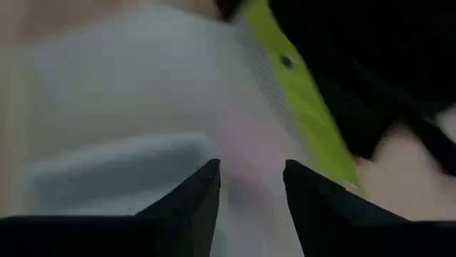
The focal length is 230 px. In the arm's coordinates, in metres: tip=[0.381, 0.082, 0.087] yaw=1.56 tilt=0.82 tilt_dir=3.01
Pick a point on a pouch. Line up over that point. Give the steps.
Pouch: at (121, 128)
Spot straight below the gripper: (229, 198)
Error right in the picture: about -0.092 m
Error up in the picture: about 0.054 m
Picture right, in the arm's axes = (cos(yaw), sin(yaw)) = (cos(1.56), sin(1.56)) = (0.011, 1.000)
Picture up, in the arm's axes = (-sin(yaw), cos(yaw)) = (-1.000, 0.011)
Move = error right * picture right + error up * picture up = -0.092 * (0.011, 1.000) + 0.054 * (-1.000, 0.011) = (-0.055, -0.091) m
New position = tip + move = (0.381, 0.082) + (-0.055, -0.091) = (0.326, -0.009) m
Distance to move = sqrt((-0.055)^2 + (-0.091)^2) = 0.106 m
Lined up before the move (within 0.02 m)? 0.106 >= 0.02, so no
